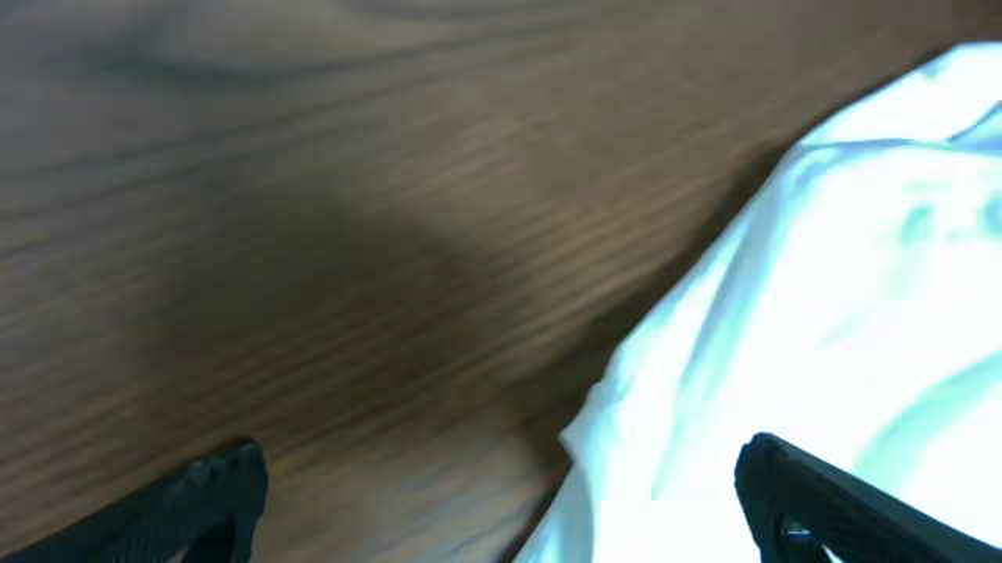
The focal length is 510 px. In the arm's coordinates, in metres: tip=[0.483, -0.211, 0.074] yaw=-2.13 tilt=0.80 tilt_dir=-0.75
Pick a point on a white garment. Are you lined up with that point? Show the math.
White garment: pixel (825, 326)
Spot straight below the gripper: (455, 459)
Error right in the picture ≈ 0.118 m
Error up in the picture ≈ 0.042 m
Picture right, in the arm's axes = (cos(yaw), sin(yaw)) = (cos(-2.13), sin(-2.13)) = (-0.531, -0.848)
Picture up, in the arm's axes = (-sin(yaw), cos(yaw)) = (0.848, -0.531)
Move = error right * picture right + error up * picture up = 0.118 * (-0.531, -0.848) + 0.042 * (0.848, -0.531) = (-0.027, -0.122) m
Target = tip + move = (0.483, -0.211) + (-0.027, -0.122) = (0.456, -0.333) m
Distance to move = sqrt((-0.027)^2 + (-0.122)^2) = 0.125 m
Lined up (within 0.02 m)? 0.125 >= 0.02, so no
